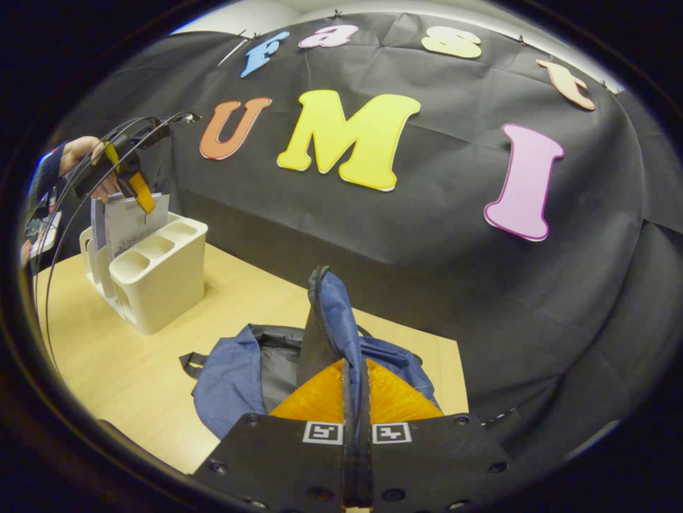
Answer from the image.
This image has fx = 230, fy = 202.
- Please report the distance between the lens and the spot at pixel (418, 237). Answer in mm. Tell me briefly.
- The camera is 510 mm from the spot at pixel (418, 237).
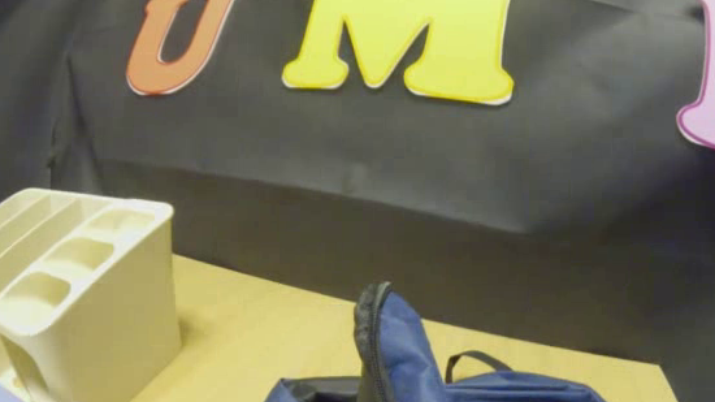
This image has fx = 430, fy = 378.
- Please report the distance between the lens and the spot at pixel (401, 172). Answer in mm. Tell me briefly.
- The camera is 590 mm from the spot at pixel (401, 172).
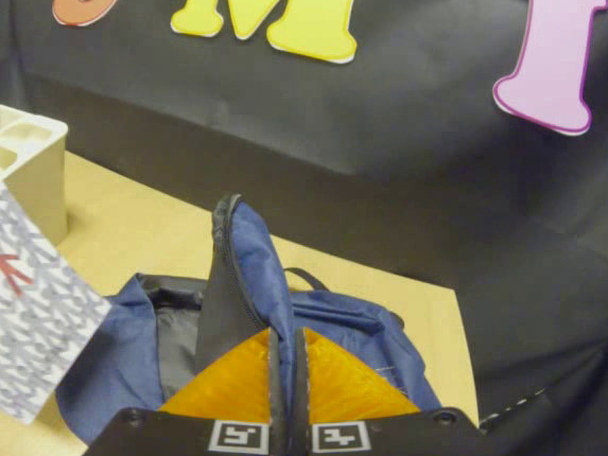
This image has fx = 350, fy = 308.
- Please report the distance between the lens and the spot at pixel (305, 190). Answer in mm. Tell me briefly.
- The camera is 579 mm from the spot at pixel (305, 190).
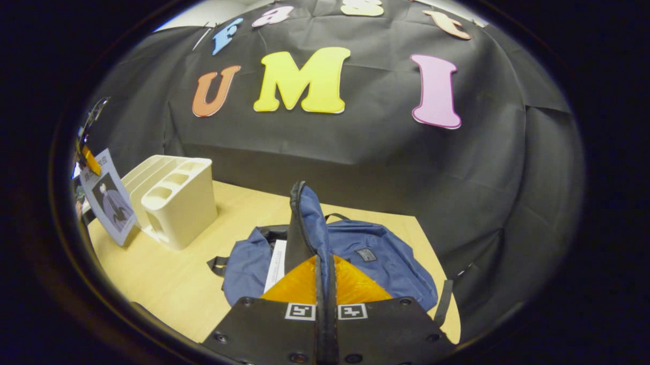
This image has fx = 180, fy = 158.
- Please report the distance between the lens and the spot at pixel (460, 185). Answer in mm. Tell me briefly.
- The camera is 466 mm from the spot at pixel (460, 185).
